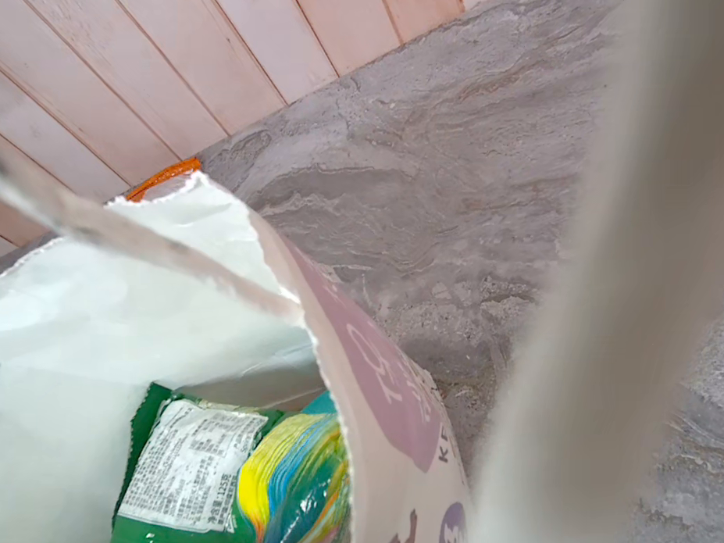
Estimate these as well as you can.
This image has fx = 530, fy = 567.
What's farther from the viewpoint: the spot at pixel (394, 12) or the spot at pixel (83, 176)? It's the spot at pixel (83, 176).
What's farther from the viewpoint: the spot at pixel (107, 41) or the spot at pixel (490, 330)? It's the spot at pixel (107, 41).
What's farther from the viewpoint: the spot at pixel (270, 119) or the spot at pixel (287, 9)? It's the spot at pixel (270, 119).
Please report the distance between the lens and the spot at pixel (633, 66). It's roughly 39.5 centimetres from the lens.
What distance separates the spot at pixel (83, 176) from the spot at pixel (394, 12)? It's about 41.7 centimetres.
distance the spot at pixel (270, 119) and the spot at pixel (633, 66) Just about 36.4 centimetres.
